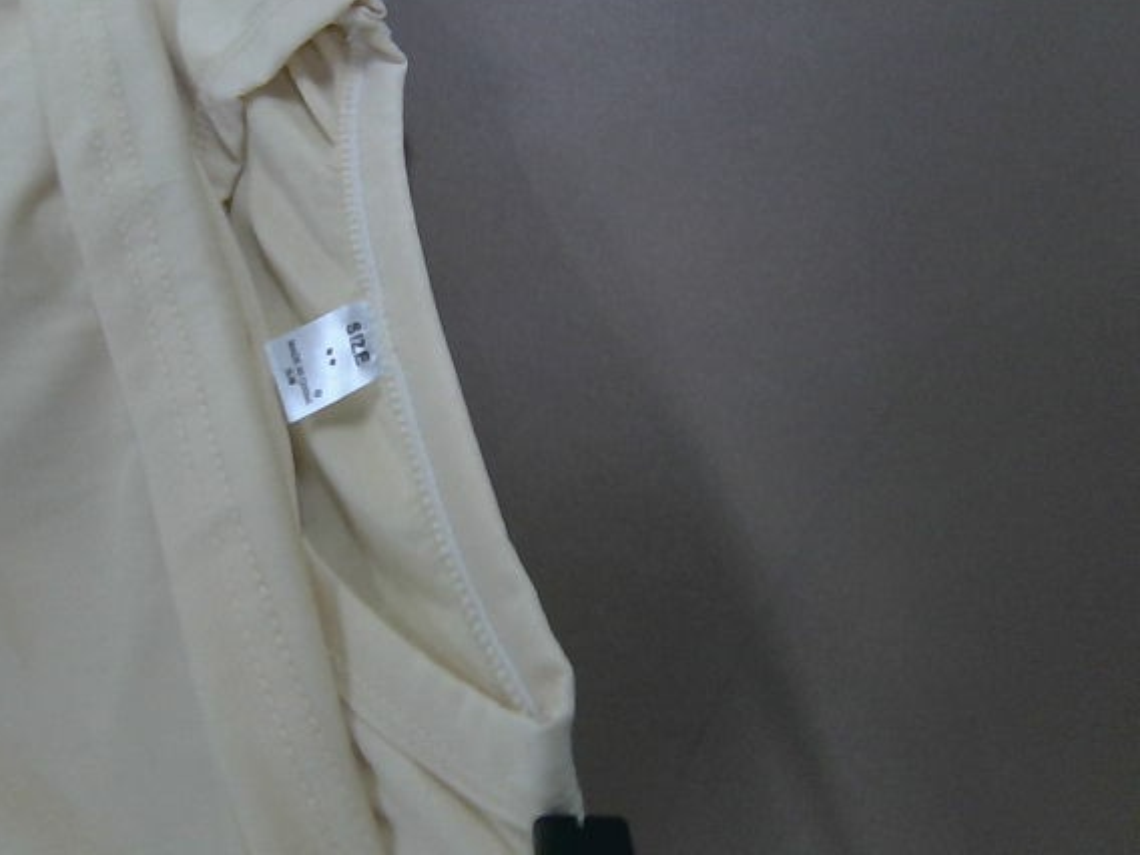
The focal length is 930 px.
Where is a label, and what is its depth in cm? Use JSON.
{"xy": [322, 362], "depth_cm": 21.2}
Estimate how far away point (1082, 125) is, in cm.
24.2
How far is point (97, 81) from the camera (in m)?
0.222
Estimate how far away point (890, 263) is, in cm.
23.8
